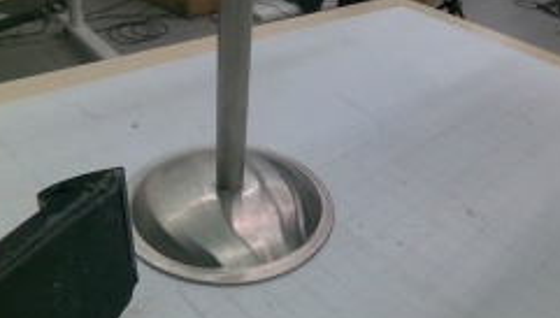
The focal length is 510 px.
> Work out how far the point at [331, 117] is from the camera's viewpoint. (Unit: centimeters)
about 48.3 centimeters
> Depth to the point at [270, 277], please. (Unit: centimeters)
about 31.1 centimeters
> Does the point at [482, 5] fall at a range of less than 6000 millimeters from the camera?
yes
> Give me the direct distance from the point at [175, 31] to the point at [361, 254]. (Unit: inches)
about 80.9 inches
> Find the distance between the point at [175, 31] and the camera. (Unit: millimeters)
about 2232 millimeters
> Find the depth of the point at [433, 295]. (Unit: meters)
about 0.310 meters
